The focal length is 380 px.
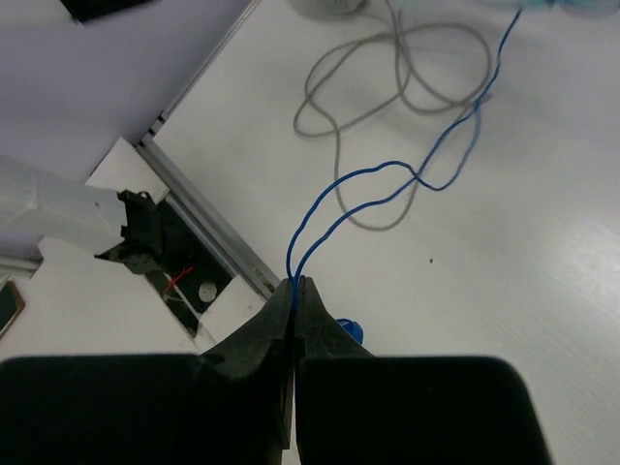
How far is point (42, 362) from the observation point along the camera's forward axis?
3.3 cm

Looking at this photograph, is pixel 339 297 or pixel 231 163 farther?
pixel 231 163

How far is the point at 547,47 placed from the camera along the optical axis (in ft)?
1.42

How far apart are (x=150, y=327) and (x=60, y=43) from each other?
17.40 inches

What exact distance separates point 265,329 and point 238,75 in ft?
2.01

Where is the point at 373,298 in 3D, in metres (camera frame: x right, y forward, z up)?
(0.072, 0.448, -0.074)

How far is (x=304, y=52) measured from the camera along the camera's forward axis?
1.891 feet

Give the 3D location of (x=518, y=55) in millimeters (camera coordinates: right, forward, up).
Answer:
(242, 443, 210)

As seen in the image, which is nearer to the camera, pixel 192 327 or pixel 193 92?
pixel 192 327

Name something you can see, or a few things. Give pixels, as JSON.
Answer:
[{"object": "thin blue cable", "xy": [387, 185]}]

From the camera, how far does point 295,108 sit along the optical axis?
1.836ft

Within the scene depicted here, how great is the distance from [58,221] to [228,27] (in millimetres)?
500

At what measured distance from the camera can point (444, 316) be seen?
1.352ft

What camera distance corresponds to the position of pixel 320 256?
489mm

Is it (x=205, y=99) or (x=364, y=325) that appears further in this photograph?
(x=205, y=99)

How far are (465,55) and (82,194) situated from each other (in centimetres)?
47.4

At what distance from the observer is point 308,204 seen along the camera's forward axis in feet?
1.68

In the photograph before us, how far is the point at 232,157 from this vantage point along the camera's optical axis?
1.929 ft
